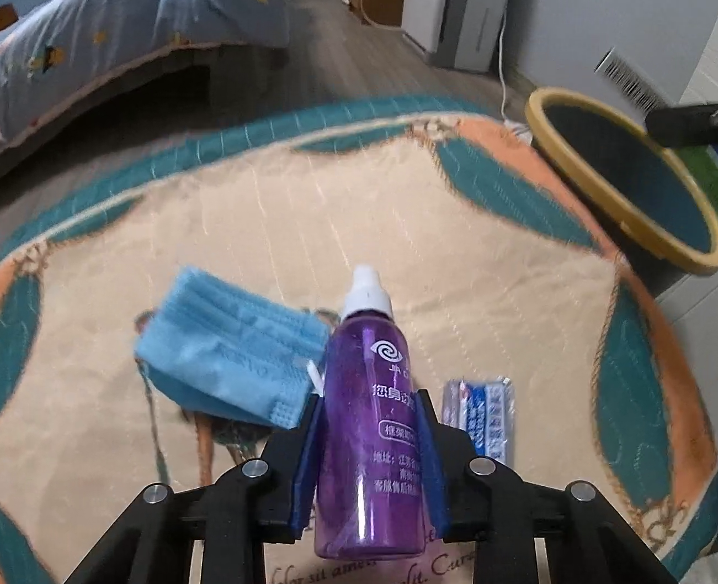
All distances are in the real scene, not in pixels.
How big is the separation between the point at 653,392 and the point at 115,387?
0.290m

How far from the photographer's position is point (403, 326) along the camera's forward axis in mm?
160

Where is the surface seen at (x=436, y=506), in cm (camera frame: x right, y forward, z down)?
(1.8, 6.8, 5.1)

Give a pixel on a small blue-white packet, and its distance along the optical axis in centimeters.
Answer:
(478, 416), 12.5 centimeters

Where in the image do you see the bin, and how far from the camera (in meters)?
[580,104], 0.293 meters

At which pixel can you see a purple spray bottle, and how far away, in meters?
(371, 430), 0.090 meters

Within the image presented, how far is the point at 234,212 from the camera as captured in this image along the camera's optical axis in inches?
7.61

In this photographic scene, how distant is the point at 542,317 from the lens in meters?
0.159

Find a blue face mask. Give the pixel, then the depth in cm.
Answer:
(230, 347), 12.8 cm

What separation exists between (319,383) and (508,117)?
0.907 meters

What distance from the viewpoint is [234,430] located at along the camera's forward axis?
13.1 cm

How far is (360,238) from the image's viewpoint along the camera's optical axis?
0.187 meters

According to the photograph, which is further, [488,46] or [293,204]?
[488,46]

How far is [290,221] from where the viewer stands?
0.191m

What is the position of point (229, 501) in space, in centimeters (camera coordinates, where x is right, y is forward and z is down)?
(-2.9, 6.1, 4.5)

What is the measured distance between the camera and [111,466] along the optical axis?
4.50 inches

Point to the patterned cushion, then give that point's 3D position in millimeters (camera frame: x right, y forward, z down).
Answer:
(481, 264), at (67, 177, -16)

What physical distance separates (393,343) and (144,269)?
0.155 meters

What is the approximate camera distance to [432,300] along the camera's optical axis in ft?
0.550

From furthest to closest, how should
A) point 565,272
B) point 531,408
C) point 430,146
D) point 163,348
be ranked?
point 430,146 → point 565,272 → point 531,408 → point 163,348
